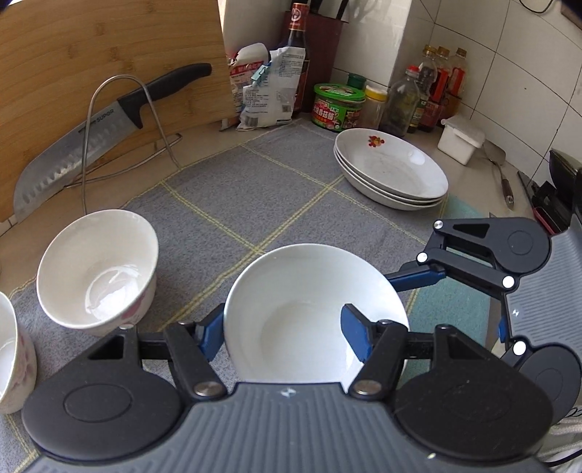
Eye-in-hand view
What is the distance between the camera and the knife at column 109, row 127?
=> 23.5 centimeters
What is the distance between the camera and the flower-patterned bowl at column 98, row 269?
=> 20.5 centimeters
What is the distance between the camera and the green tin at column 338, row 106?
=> 46.0 centimeters
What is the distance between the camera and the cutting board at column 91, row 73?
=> 19.6 centimeters
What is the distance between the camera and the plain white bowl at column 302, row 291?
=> 18.5 centimeters
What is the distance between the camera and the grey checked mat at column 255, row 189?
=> 33.4 centimeters
